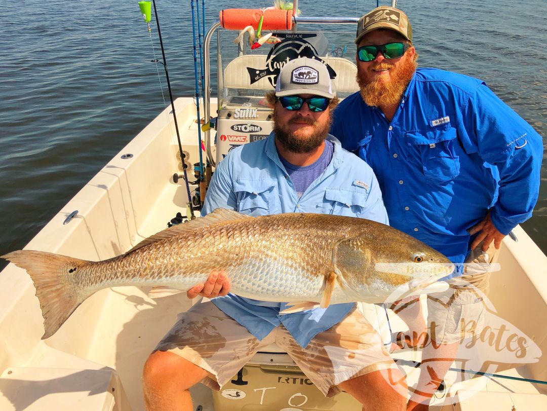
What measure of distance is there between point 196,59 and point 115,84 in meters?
8.82

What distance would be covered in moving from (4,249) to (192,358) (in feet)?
15.2

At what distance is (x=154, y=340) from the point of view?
3.27m

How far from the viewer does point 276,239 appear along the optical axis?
2109mm

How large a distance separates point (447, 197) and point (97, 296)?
115 inches

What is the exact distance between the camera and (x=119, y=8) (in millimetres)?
21016

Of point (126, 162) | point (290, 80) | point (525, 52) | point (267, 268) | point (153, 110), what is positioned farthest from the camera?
point (525, 52)

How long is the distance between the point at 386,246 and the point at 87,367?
5.98 ft

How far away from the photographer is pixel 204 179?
4.22 meters

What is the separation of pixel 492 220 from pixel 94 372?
2633 millimetres

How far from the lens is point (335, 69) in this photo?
12.4 feet

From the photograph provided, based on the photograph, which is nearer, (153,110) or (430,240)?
(430,240)

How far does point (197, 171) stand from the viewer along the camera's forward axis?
456 centimetres

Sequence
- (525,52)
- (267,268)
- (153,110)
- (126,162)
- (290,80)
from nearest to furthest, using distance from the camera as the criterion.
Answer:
1. (267,268)
2. (290,80)
3. (126,162)
4. (153,110)
5. (525,52)

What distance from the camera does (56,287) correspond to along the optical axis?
6.88 ft

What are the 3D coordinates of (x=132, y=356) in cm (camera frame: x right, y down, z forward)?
(-114, 122, 313)

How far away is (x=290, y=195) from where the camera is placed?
99.9 inches

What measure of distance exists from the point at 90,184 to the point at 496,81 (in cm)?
1327

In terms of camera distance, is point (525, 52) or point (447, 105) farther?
point (525, 52)

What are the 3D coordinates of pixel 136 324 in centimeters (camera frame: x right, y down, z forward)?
(-121, 104, 340)

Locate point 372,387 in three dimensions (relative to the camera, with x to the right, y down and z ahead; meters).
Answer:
(0.56, 1.03, 2.18)

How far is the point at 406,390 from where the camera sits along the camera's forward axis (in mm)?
2273

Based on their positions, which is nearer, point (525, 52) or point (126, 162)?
point (126, 162)
